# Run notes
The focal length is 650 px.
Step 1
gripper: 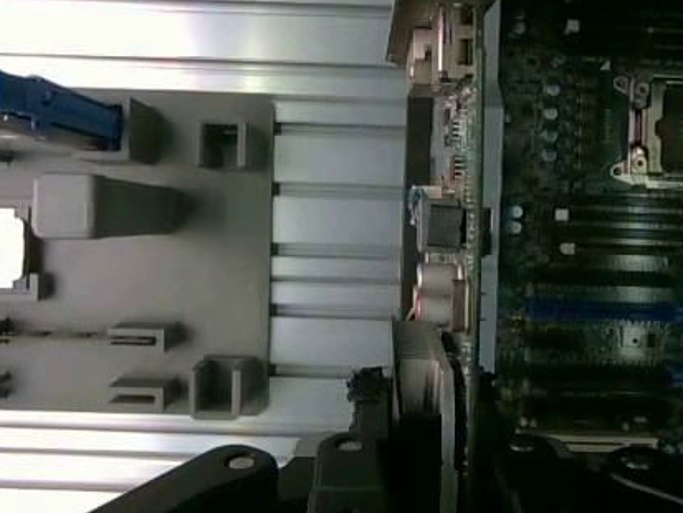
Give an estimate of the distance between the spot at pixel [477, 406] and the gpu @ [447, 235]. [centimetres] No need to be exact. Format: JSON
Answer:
{"value_cm": 4}
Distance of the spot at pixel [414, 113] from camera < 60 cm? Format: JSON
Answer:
{"value": true}
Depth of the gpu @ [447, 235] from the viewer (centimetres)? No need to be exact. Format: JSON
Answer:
{"value_cm": 14}
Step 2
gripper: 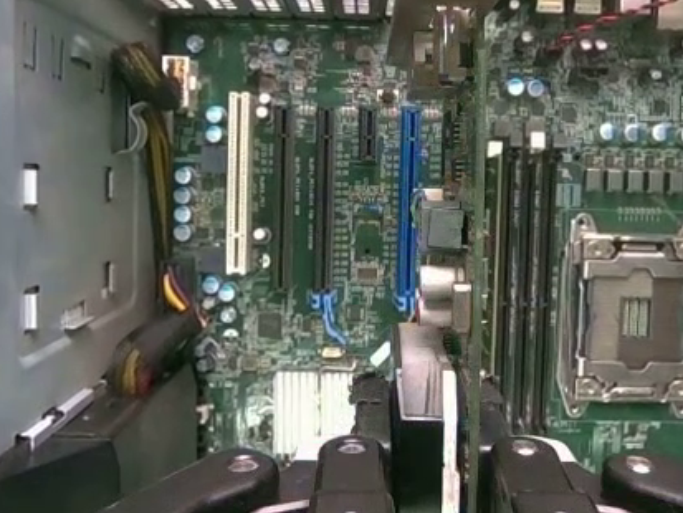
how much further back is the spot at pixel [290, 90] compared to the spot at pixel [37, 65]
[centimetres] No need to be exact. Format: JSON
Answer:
{"value_cm": 11}
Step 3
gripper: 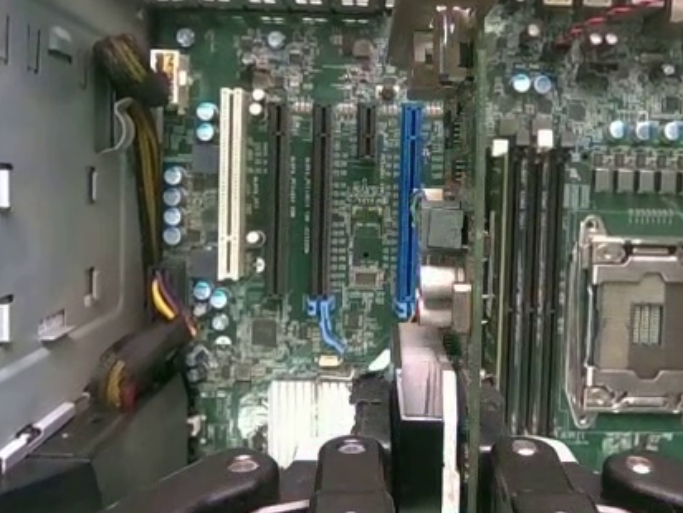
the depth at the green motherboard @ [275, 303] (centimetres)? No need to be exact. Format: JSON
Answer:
{"value_cm": 31}
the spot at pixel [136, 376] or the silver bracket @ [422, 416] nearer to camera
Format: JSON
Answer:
{"value": "silver bracket @ [422, 416]"}
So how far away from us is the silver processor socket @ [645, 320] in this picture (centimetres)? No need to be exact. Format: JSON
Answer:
{"value_cm": 30}
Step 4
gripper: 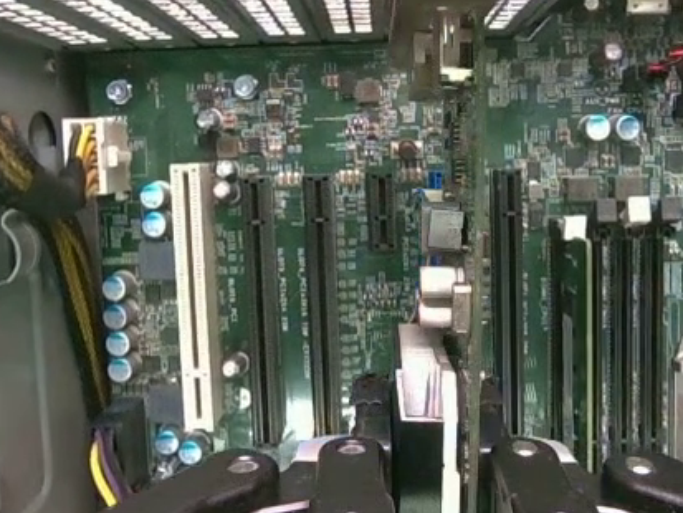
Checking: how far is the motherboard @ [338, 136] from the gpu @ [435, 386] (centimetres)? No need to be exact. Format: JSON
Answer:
{"value_cm": 11}
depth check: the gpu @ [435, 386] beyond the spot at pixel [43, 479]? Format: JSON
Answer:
{"value": false}
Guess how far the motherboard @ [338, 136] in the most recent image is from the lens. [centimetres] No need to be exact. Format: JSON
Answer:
{"value_cm": 21}
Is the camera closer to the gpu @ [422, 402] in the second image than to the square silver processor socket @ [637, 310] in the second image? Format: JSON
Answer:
{"value": true}
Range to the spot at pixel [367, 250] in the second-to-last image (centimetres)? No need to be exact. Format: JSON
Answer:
{"value_cm": 31}
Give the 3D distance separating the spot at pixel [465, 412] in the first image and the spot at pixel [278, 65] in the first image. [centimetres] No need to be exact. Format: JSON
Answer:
{"value_cm": 34}
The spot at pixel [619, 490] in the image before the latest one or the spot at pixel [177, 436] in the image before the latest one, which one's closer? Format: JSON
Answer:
{"value": "spot at pixel [619, 490] in the image before the latest one"}
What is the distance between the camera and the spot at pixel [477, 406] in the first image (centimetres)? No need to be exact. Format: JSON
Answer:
{"value_cm": 12}
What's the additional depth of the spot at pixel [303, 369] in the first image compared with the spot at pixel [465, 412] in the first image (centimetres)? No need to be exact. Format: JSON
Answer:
{"value_cm": 31}
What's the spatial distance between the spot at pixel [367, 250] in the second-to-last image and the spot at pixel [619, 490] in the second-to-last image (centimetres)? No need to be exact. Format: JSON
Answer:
{"value_cm": 21}
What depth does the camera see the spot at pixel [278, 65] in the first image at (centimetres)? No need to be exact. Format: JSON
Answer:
{"value_cm": 42}
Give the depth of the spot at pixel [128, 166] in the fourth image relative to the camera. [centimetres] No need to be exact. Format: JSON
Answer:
{"value_cm": 22}
